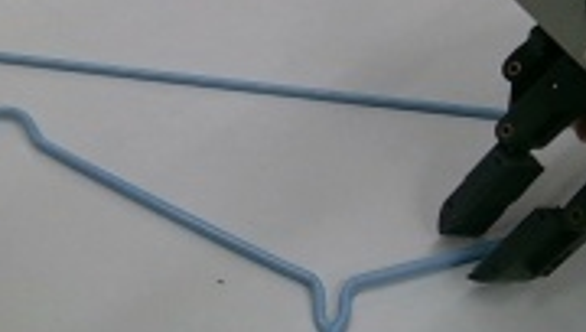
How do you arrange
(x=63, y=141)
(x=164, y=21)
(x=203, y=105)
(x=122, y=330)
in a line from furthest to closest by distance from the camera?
1. (x=164, y=21)
2. (x=203, y=105)
3. (x=63, y=141)
4. (x=122, y=330)

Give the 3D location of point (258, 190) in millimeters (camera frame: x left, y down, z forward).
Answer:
(14, 9, 289)

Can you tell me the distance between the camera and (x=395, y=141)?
317 mm

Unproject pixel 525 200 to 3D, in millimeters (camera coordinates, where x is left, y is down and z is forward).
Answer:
(-94, 13, 304)

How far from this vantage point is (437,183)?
30.4 cm

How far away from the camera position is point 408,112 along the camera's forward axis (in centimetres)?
33.0

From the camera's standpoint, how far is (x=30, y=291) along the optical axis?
247mm

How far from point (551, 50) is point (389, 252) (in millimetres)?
94

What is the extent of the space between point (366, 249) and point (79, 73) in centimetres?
15.2

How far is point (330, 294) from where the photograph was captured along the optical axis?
26.4 centimetres

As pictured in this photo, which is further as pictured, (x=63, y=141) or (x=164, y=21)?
(x=164, y=21)

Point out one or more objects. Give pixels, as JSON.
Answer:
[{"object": "wire", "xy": [180, 219]}]

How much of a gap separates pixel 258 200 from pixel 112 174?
60mm

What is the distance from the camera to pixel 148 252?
0.866 feet

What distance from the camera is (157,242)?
0.27 meters

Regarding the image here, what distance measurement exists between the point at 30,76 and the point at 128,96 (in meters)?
0.05

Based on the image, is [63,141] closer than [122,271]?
No

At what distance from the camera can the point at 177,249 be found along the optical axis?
0.27 m
